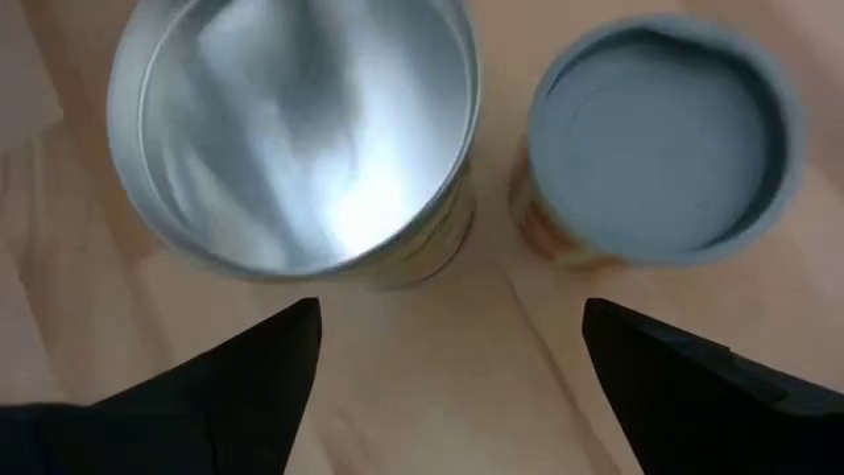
To crop away whatever lies beyond the silver-topped can at (293, 137), on the side opposite the blue-lidded can at (662, 132), which edge of the image would you trim, right or left?
left
Which half of a non-mirrored copy of this photo contains the blue-lidded can at (662, 132), right or left?
right
